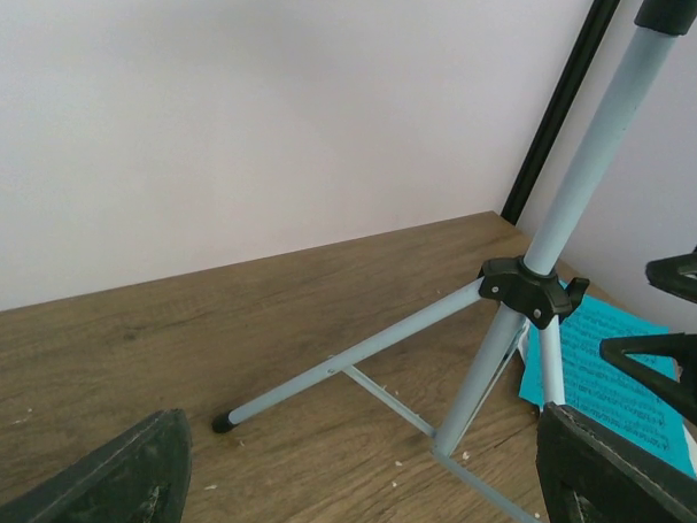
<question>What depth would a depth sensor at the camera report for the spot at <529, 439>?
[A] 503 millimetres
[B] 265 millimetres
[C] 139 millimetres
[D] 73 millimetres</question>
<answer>[A] 503 millimetres</answer>
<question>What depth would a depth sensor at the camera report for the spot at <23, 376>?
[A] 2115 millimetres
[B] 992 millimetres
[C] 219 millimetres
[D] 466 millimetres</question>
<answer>[D] 466 millimetres</answer>
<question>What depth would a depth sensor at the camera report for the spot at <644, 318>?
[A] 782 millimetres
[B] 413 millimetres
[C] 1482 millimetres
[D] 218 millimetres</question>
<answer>[A] 782 millimetres</answer>
